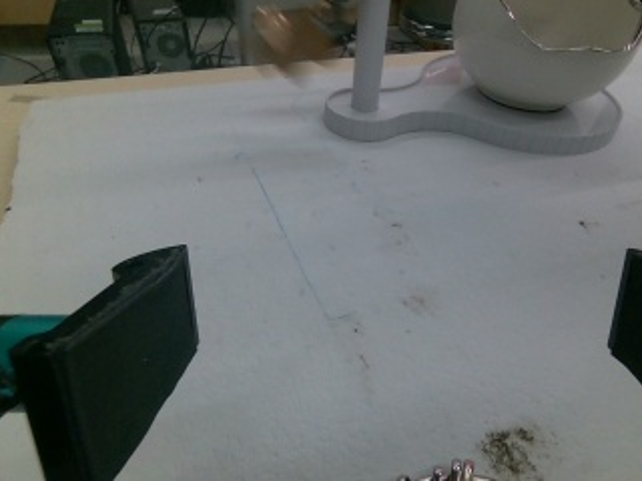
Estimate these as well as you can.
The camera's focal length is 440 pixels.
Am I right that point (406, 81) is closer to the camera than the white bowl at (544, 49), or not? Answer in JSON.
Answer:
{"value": false}
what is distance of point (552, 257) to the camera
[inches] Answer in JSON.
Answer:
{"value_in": 9.0}
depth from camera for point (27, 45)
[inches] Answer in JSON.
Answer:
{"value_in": 82.7}
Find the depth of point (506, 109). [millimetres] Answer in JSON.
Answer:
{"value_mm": 330}
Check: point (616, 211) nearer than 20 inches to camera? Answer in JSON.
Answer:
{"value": true}
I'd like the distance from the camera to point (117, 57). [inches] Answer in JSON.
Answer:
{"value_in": 53.2}
